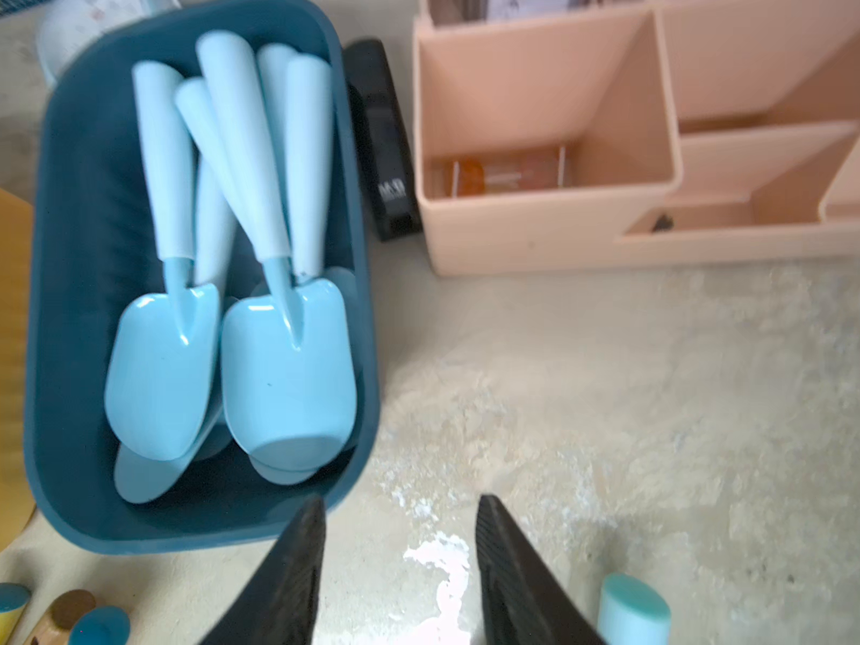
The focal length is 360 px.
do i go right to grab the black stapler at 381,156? Nope
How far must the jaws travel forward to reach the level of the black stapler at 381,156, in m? Approximately 0.15 meters.
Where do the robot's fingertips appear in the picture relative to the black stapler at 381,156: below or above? In the picture, the robot's fingertips are below the black stapler at 381,156.
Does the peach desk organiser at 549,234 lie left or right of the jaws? Right.
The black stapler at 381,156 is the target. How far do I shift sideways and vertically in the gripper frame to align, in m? You'd move 0.01 meters to the left and 0.07 meters up.
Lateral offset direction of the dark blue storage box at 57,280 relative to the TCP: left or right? I'd say left.
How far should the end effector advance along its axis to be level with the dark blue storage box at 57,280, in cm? 11 centimeters in the pointing direction.
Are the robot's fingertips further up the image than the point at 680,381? Nope.
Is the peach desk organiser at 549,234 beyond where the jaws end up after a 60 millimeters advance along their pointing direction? Yep
